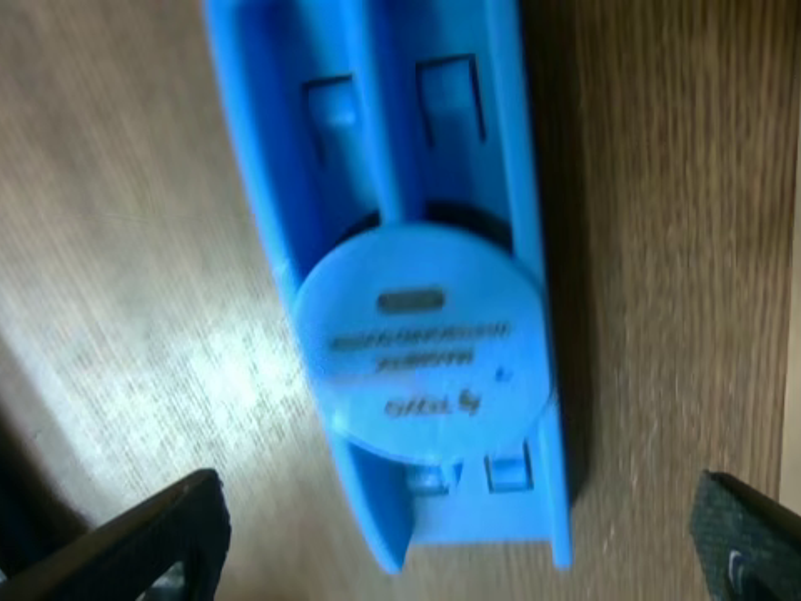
does the tool need to go right to center on the blue magnetic whiteboard duster near (374, 85)
(A) Yes
(B) No
(B) No
In the direction the gripper is pointing, how far off is the blue magnetic whiteboard duster near (374, 85)?
(A) 2.6 cm
(B) 4.0 cm
(A) 2.6 cm
What's the vertical misalignment between the gripper heading and the blue magnetic whiteboard duster near (374, 85), seen in the wrist cam?
(A) down: 6.6 cm
(B) up: 6.6 cm
(B) up: 6.6 cm
